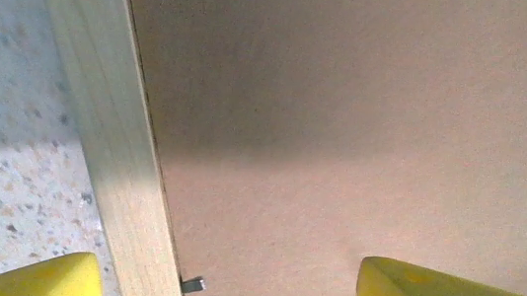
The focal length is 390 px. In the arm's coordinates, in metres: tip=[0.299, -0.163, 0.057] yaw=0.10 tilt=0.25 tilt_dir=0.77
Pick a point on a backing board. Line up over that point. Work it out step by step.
Backing board: at (332, 96)
Spot straight below the gripper: (202, 185)
Error right in the image ≈ 0.046 m
Error up in the image ≈ 0.032 m
Image right, in the arm's axes = (cos(yaw), sin(yaw)) = (cos(0.10), sin(0.10)) = (0.995, 0.100)
Image up, in the arm's axes = (-sin(yaw), cos(yaw)) = (-0.100, 0.995)
Move = error right × image right + error up × image up = 0.046 × (0.995, 0.100) + 0.032 × (-0.100, 0.995) = (0.043, 0.036) m
Goal = tip + move = (0.299, -0.163) + (0.043, 0.036) = (0.342, -0.127) m
Distance to move = √(0.043² + 0.036²) = 0.056 m
Lined up before the move (within 0.02 m)? 0.056 ≥ 0.02, so no
